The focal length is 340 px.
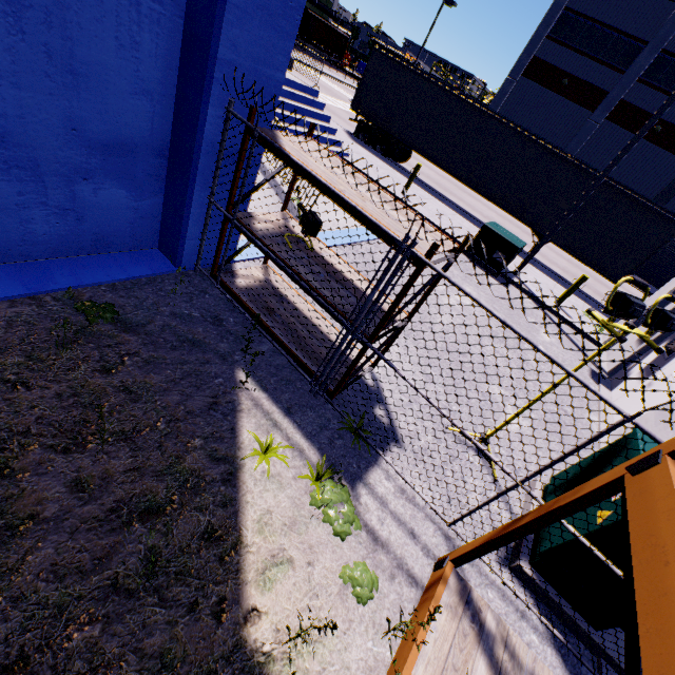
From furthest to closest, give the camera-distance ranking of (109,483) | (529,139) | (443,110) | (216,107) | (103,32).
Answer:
(443,110), (529,139), (216,107), (103,32), (109,483)

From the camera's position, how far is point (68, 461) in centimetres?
262

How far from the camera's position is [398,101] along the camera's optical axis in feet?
53.8

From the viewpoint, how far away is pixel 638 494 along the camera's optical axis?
1857mm

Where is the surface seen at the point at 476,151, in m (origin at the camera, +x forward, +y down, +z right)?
(15.11, -8.33, 6.21)

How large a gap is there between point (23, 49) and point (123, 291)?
2216 mm

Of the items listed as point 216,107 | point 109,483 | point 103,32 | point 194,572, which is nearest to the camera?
point 194,572

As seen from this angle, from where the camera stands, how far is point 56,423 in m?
2.77

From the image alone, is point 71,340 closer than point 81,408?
No

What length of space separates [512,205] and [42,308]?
16.7 m

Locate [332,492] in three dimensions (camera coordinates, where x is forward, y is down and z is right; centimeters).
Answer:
(311, 142, -4)

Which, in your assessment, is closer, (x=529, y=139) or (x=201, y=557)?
(x=201, y=557)

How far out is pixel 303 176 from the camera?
3.49 m

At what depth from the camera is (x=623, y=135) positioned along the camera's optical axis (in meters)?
27.1

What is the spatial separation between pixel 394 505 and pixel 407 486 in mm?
315

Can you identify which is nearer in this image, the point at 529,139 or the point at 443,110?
the point at 529,139

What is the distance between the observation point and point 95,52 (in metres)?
2.97

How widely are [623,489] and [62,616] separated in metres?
3.54

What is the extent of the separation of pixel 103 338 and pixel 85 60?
2.50 m

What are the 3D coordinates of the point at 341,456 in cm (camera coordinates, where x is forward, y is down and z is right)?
(371, 130, 4)

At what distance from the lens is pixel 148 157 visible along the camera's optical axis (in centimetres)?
388

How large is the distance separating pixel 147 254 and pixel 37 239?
3.84 ft

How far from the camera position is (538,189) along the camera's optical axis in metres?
14.2
